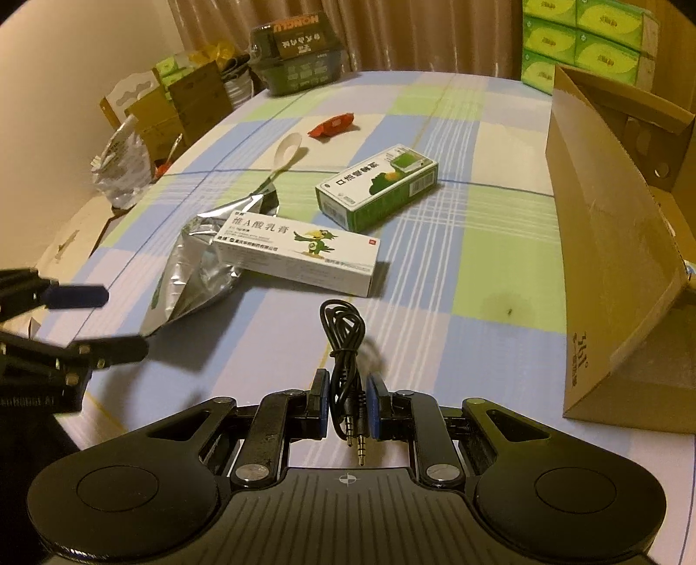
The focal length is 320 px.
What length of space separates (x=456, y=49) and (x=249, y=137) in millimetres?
1204

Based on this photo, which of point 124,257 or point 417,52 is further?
point 417,52

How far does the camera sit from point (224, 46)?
3.797 feet

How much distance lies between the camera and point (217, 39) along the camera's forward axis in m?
1.253

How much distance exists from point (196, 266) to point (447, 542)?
0.238 metres

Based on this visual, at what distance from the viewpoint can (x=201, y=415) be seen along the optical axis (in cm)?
7.9

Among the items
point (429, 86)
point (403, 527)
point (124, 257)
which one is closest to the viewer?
point (403, 527)

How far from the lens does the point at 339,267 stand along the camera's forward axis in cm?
22.8

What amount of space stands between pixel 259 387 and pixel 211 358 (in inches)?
2.02

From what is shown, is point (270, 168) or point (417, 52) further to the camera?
point (417, 52)

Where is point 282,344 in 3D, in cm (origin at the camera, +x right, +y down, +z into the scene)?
(-4.5, 3.1, 23.1)

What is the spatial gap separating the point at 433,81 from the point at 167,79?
4.088 feet

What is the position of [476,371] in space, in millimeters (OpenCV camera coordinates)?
(83, 45, 192)

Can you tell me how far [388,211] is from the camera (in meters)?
0.294

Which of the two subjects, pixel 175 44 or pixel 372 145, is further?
pixel 175 44

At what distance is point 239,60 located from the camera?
1.183 meters

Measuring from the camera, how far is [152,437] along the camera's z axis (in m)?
0.064

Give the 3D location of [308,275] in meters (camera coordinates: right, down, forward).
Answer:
(-0.028, -0.019, 0.242)

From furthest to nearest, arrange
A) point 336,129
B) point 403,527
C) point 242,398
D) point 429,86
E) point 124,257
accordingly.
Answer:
point 429,86, point 336,129, point 124,257, point 242,398, point 403,527

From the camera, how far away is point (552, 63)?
1.293 ft

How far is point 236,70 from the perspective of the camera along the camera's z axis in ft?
3.868

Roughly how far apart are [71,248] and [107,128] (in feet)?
2.374

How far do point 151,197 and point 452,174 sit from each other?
0.438 metres
